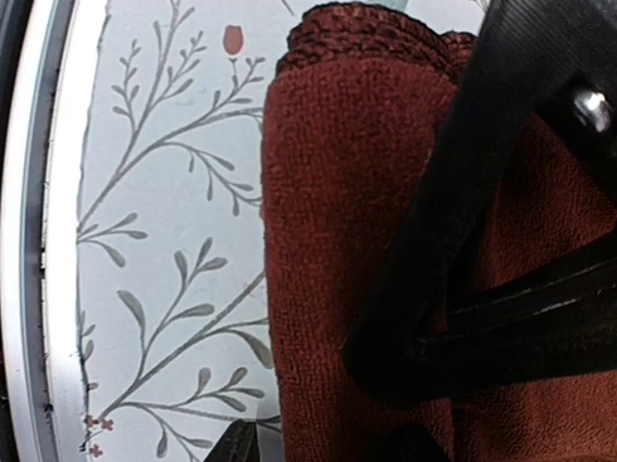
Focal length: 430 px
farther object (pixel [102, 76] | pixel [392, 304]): pixel [102, 76]
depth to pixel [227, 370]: 0.106 m
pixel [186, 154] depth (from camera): 0.103 m
